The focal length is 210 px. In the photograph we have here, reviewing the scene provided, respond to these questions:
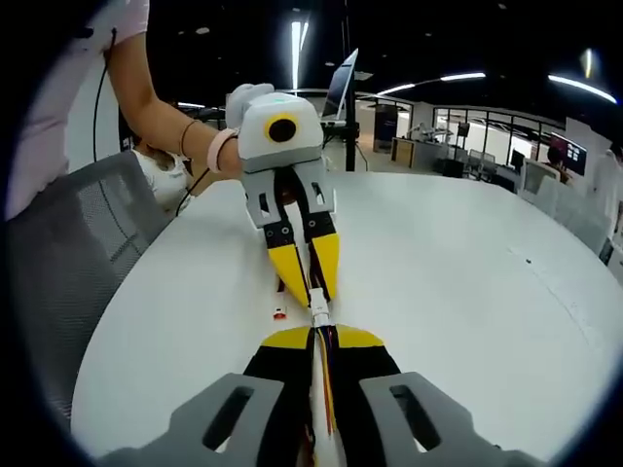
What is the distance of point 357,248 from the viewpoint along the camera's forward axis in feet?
0.814

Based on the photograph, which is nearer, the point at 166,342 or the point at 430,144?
the point at 166,342

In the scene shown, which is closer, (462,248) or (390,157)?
(462,248)

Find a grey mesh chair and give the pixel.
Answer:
(58, 263)

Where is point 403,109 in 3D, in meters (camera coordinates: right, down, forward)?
(2.539, -3.801, 4.906)

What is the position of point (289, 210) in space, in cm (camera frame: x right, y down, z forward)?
(-4.8, -4.3, 34.0)

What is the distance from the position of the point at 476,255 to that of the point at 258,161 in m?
0.298

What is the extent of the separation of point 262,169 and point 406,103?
6.776 metres

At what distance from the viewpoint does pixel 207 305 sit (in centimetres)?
16.2

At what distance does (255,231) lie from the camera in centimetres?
28.5

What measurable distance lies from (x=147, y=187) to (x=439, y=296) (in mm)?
467

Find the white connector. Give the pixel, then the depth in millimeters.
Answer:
(318, 309), 147 millimeters

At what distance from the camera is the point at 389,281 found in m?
0.196

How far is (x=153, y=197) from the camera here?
0.284 m

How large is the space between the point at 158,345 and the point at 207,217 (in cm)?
25.6

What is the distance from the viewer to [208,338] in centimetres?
13.3

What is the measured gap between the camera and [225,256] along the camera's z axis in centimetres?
23.1

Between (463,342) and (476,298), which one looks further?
(476,298)

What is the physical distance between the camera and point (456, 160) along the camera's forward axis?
3986mm
